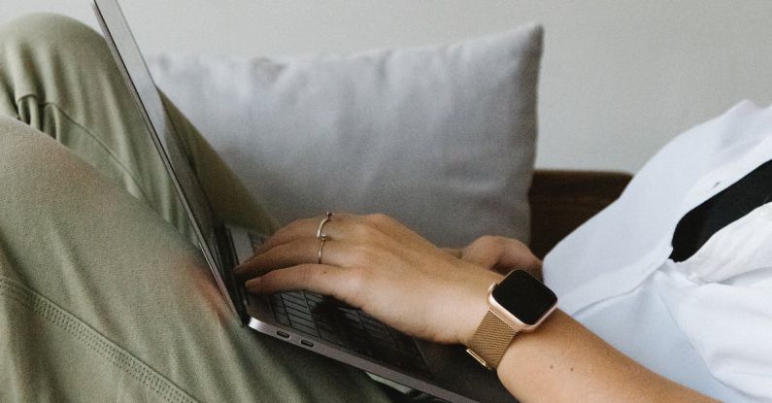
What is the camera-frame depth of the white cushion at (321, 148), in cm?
142.6
